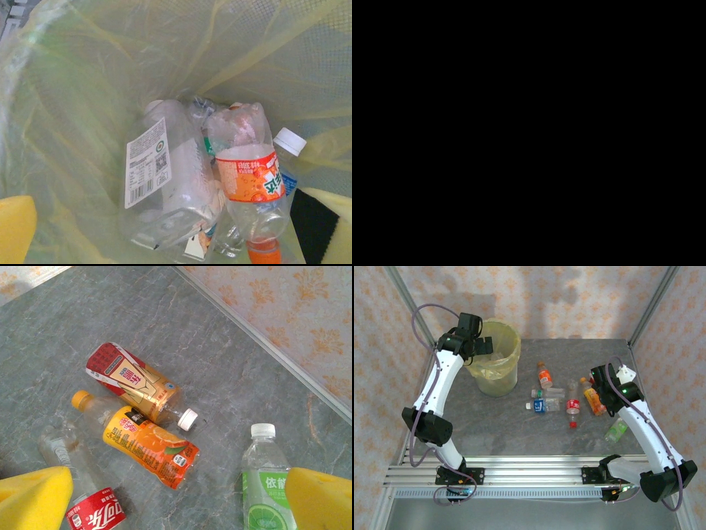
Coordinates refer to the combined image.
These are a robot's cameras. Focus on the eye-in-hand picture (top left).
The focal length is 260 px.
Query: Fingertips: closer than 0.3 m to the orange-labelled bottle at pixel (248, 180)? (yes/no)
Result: yes
